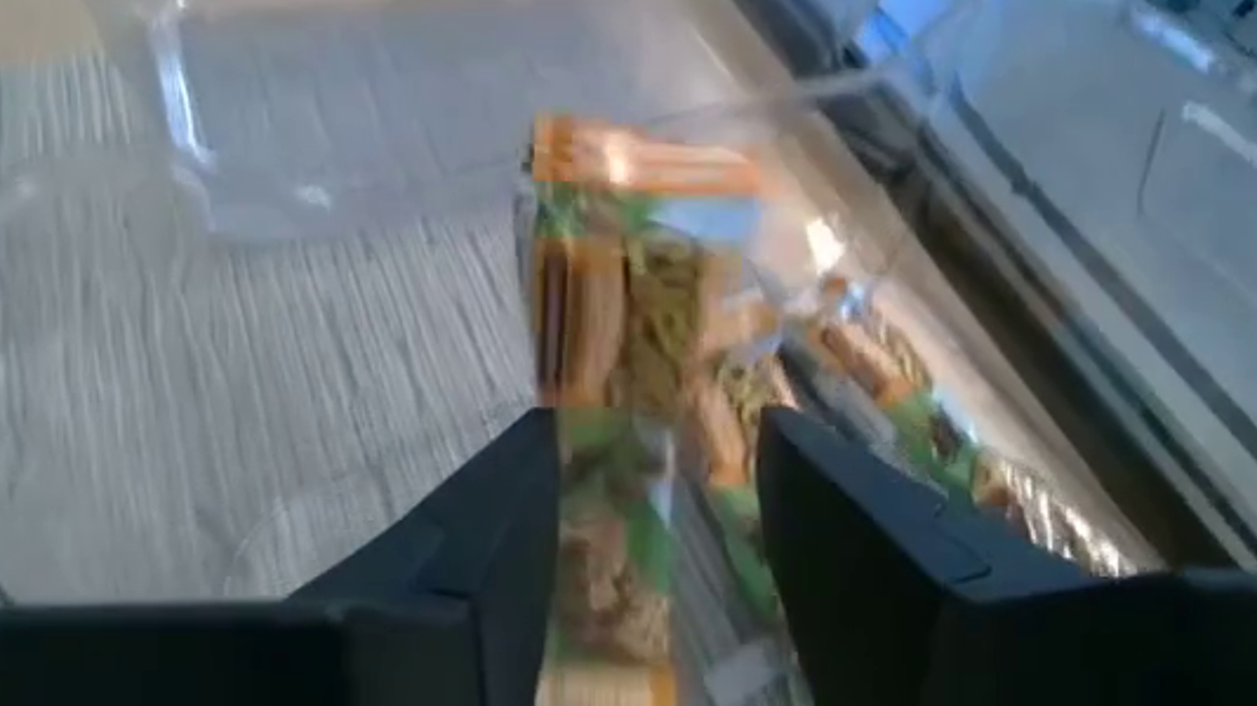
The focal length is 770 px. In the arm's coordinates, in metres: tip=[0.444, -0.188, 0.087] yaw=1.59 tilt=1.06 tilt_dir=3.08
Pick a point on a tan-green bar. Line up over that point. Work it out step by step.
Tan-green bar: at (634, 328)
Where the gripper would land: (658, 434)
Offset right in the picture ≈ -0.006 m
Offset up in the picture ≈ 0.008 m
Picture right, in the arm's axes = (cos(yaw), sin(yaw)) = (cos(1.59), sin(1.59)) = (-0.019, 1.000)
Picture up, in the arm's axes = (-sin(yaw), cos(yaw)) = (-1.000, -0.019)
Move = offset right × picture right + offset up × picture up = -0.006 × (-0.019, 1.000) + 0.008 × (-1.000, -0.019) = (-0.008, -0.006) m
Target = tip + move = (0.444, -0.188) + (-0.008, -0.006) = (0.436, -0.194) m
Length of the move = √((-0.008)² + (-0.006)²) = 0.010 m
Already lined up (within 0.02 m)? 0.010 < 0.02, so yes
